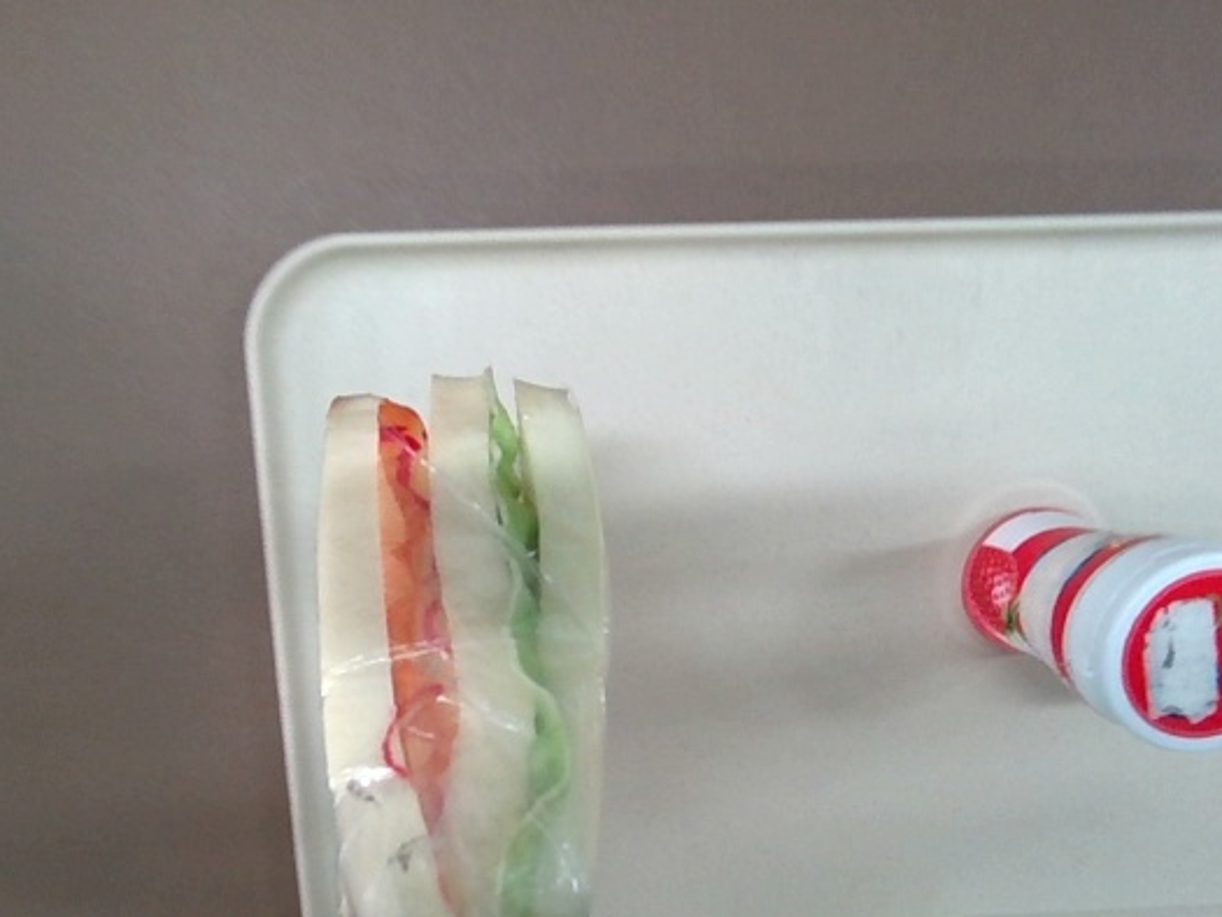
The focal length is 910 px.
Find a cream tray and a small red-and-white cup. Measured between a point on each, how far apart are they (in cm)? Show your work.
Cream tray: at (794, 333), depth ~ 28.9 cm
Small red-and-white cup: at (1132, 634), depth ~ 22.7 cm
Offset across the image ~ 11.4 cm
Depth offset = 28.9 - 22.7 = 6.2 cm
Straight-line distance = sqrt(offset across the image**2 + depth offset**2) = sqrt(11.4**2 + 6.2**2) = 13.0 cm
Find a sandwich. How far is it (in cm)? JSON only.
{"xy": [462, 706], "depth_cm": 11.2}
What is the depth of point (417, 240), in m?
0.277
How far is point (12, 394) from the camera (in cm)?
28.6
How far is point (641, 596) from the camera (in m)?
0.305
